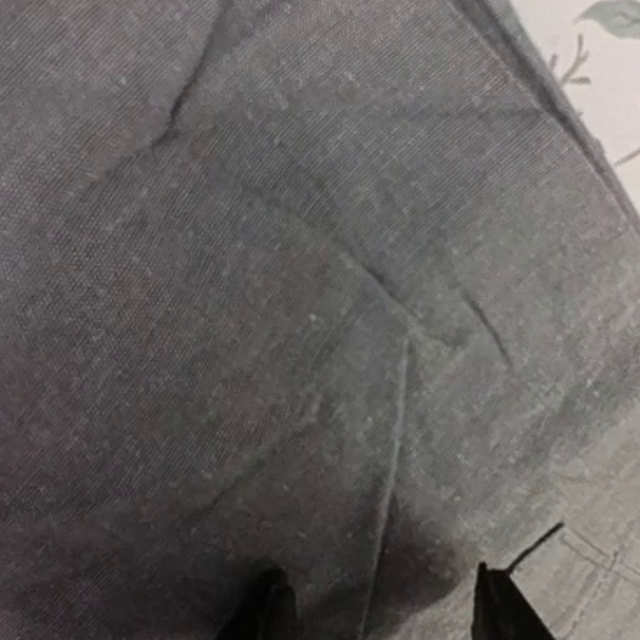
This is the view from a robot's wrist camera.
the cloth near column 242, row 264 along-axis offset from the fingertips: 1.4 centimetres.
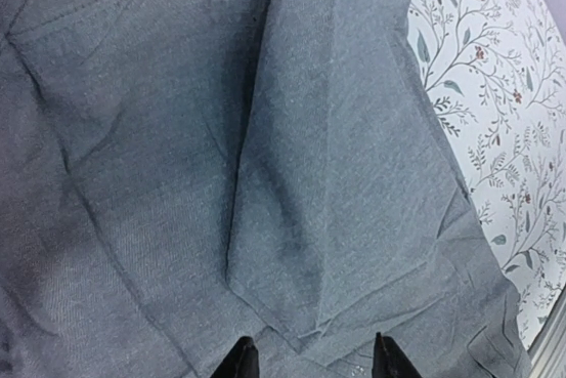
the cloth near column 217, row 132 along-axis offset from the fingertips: 12.3 centimetres.
